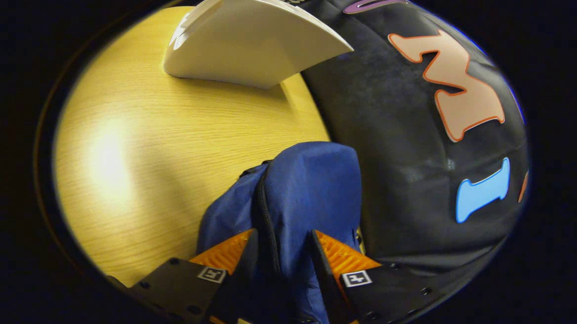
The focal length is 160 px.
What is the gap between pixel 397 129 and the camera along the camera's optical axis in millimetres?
334

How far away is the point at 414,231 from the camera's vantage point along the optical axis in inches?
13.01

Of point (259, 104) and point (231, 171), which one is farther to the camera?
point (259, 104)

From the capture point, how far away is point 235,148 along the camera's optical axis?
0.199 meters

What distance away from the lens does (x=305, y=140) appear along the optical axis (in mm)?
339

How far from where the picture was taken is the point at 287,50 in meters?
0.175

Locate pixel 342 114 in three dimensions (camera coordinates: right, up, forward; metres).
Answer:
(0.156, 0.159, 0.423)

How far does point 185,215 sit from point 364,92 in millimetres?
481

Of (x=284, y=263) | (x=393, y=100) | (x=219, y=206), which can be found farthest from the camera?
(x=393, y=100)

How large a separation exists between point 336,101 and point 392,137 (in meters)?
0.200

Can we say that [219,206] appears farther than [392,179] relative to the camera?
No

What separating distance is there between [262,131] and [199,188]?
14.4 centimetres

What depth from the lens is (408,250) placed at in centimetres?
33.8

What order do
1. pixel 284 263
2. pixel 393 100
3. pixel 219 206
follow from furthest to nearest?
1. pixel 393 100
2. pixel 219 206
3. pixel 284 263

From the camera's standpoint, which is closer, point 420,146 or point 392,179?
point 420,146

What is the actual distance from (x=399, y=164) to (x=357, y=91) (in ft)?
0.836

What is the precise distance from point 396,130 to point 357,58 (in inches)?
10.43

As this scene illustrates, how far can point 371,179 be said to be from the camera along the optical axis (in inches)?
16.12

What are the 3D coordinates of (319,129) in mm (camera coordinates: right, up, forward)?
(84, 99, 415)

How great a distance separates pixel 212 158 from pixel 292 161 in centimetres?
9.4

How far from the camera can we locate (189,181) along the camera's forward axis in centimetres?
14.0

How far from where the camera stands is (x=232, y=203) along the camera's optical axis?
132 millimetres

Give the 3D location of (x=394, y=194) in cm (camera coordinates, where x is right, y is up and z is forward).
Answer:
(30.1, -10.3, 36.8)
